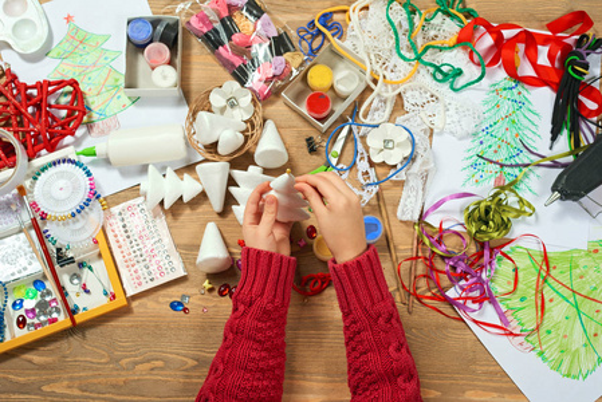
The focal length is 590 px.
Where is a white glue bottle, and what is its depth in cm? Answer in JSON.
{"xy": [141, 146], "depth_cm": 77.3}
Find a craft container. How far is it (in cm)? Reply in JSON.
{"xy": [337, 102], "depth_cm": 81.4}
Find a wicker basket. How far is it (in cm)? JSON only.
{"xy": [212, 148], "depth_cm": 79.5}
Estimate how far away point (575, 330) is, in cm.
77.3
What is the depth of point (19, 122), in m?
0.80
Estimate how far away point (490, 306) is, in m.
0.78
